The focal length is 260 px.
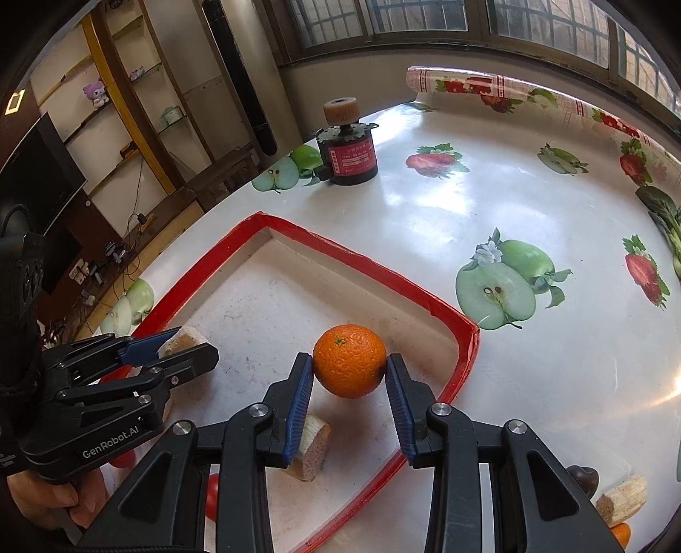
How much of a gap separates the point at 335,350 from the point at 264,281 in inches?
4.49

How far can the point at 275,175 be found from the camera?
283 millimetres

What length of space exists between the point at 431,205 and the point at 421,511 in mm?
233

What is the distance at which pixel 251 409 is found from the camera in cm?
7.8

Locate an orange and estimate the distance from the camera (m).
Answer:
[350, 360], 0.113 m

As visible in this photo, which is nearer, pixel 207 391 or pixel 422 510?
pixel 422 510

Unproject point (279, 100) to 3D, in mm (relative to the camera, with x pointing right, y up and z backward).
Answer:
(-467, 1327, -1401)

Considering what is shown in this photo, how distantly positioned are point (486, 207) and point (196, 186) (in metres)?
1.461

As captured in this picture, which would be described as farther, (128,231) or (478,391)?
(128,231)

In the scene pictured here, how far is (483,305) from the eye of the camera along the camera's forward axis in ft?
0.512

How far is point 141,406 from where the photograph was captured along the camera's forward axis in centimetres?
7.9

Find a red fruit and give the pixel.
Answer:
(211, 496)

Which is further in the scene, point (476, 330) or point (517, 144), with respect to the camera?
point (517, 144)

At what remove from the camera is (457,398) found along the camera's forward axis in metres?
0.129

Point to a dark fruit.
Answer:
[585, 479]

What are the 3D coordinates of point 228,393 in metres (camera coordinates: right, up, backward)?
(-0.080, -0.068, -0.156)

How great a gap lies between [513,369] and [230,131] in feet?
7.081

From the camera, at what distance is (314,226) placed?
0.780ft

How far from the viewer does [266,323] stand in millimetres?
182

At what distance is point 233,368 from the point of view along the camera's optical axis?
166mm
